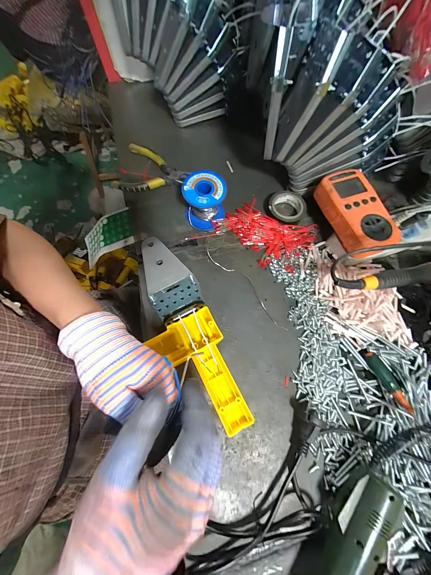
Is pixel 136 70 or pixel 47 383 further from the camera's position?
pixel 136 70

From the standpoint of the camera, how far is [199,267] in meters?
0.333

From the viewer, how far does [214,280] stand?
328 millimetres

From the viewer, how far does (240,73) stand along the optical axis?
1.251 ft

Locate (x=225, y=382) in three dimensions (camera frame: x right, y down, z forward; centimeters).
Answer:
(1.2, 11.6, 26.6)

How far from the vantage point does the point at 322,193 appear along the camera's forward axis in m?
0.318

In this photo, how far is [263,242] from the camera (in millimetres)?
346

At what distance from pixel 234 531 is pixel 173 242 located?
369 mm

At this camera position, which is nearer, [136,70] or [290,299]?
[290,299]

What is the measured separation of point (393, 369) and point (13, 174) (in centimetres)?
190.6

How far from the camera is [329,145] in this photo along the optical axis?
28.9cm

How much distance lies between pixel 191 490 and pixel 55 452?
0.212 meters

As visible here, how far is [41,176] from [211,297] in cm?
157.1

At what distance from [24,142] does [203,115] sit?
153.7 centimetres

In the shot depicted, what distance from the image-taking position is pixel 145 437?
0.469 ft

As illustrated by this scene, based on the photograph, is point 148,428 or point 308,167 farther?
point 308,167

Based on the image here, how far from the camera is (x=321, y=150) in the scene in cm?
29.5

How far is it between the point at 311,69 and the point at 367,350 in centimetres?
34.9

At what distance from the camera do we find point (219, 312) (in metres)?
0.315

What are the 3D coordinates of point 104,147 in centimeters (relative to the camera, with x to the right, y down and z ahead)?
(-69.2, -87.8, 136.1)

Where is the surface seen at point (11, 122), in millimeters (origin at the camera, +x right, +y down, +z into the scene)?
(-1189, -961, 1269)

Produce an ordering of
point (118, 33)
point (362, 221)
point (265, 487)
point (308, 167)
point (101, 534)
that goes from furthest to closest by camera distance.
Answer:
point (118, 33) > point (308, 167) > point (362, 221) > point (265, 487) > point (101, 534)

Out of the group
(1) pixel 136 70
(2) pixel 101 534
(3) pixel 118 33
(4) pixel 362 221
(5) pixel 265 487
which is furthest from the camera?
(1) pixel 136 70
